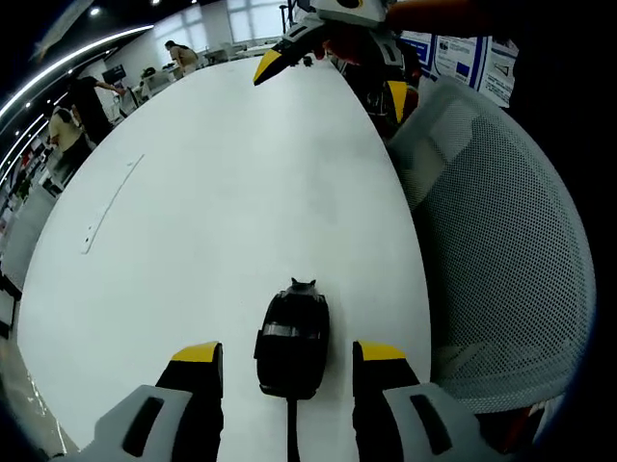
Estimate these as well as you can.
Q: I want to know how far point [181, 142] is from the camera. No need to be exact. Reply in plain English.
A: Roughly 395 mm.
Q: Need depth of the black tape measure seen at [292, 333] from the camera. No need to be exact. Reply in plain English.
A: It's roughly 119 mm from the lens.
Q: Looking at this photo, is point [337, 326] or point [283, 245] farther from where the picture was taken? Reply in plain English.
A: Point [283, 245] is further away.
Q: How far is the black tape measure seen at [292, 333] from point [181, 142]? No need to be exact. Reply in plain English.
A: It's about 497 mm.
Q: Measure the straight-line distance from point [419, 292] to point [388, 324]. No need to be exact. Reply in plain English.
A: Somewhere around 56 mm.
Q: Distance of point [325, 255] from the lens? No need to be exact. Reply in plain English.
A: 232 mm or so.
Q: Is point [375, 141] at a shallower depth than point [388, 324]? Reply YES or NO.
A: NO
